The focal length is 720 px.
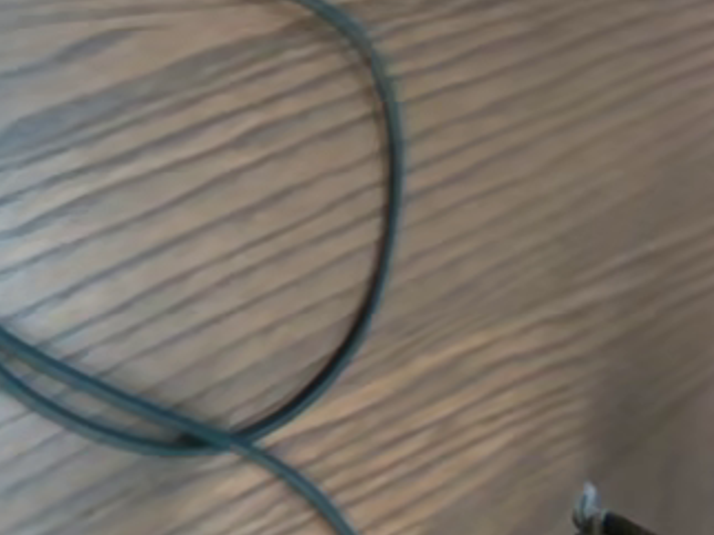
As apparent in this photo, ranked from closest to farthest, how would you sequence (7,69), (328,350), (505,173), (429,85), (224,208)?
(7,69) < (224,208) < (328,350) < (429,85) < (505,173)

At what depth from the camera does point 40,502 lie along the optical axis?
0.16 m

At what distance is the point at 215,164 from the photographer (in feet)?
0.67

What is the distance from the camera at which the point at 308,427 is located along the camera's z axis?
8.53 inches

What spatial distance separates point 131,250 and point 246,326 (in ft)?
0.13

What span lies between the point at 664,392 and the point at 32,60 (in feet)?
0.97

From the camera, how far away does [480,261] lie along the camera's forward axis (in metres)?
0.27

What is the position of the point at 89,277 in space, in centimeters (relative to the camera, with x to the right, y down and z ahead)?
(-6.8, 0.3, 17.6)

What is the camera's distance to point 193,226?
0.644ft

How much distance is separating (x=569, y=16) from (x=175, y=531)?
10.14 inches

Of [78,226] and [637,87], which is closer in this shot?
[78,226]

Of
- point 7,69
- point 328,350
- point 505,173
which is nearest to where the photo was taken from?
point 7,69

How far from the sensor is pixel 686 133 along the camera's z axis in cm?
37.3

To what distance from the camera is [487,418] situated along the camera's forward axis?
26.8 cm

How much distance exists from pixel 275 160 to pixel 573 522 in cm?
18.9

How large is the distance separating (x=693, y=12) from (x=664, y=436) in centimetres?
20.6

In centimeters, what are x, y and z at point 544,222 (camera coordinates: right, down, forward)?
(7.1, -1.7, 29.8)

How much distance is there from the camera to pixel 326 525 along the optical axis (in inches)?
8.61

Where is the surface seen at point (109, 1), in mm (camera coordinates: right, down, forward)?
(-66, -71, 185)

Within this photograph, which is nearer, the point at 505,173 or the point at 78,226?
the point at 78,226

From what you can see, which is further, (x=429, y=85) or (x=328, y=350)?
(x=429, y=85)

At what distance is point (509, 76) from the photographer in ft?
0.95

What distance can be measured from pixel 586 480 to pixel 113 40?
0.801 ft
